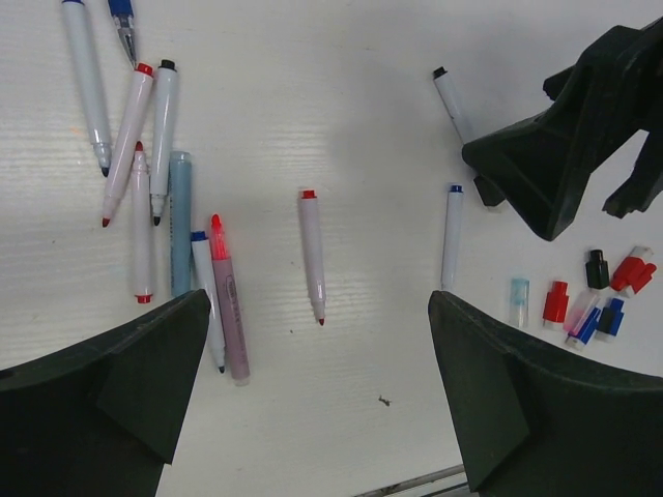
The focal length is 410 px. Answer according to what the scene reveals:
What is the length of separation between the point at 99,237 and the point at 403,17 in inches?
9.01

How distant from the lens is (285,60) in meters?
0.24

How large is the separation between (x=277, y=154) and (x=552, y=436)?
0.21 meters

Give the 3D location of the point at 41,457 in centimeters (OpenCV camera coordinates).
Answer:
(-4.9, 3.4, 6.7)

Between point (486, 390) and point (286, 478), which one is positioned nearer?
point (486, 390)

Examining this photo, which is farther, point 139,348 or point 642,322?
point 642,322

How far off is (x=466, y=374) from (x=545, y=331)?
276 mm

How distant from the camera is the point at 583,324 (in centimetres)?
34.9

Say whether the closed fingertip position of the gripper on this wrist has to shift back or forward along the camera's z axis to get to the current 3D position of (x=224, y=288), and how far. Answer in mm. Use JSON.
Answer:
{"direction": "forward", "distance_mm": 90}

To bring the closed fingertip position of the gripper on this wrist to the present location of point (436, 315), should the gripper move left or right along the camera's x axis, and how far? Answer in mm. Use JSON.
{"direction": "right", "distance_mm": 42}

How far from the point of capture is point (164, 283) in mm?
233

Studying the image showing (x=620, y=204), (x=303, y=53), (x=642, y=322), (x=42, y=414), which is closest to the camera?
(x=42, y=414)

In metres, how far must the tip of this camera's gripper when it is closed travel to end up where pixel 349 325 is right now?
0.14

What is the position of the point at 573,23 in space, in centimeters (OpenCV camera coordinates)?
(18.4, -17.8, 30.9)

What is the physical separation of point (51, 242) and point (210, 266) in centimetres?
8.2

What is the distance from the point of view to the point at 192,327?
0.13 metres

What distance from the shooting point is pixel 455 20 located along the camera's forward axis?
0.898ft

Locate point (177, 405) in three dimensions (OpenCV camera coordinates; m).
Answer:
(-0.047, 0.046, 0.122)

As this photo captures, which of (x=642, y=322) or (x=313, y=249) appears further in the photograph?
(x=642, y=322)

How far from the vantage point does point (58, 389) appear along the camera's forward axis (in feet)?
0.23

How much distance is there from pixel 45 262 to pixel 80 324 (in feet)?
0.12

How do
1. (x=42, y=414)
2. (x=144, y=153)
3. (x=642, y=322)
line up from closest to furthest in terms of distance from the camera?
(x=42, y=414)
(x=144, y=153)
(x=642, y=322)

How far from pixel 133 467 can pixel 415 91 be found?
0.26 meters

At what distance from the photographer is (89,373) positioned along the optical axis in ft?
0.26

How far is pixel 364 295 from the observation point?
0.917 ft

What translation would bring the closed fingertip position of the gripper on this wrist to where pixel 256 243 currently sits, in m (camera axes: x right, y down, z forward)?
(-0.042, -0.023, 0.099)

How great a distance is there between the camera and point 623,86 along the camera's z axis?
0.457ft
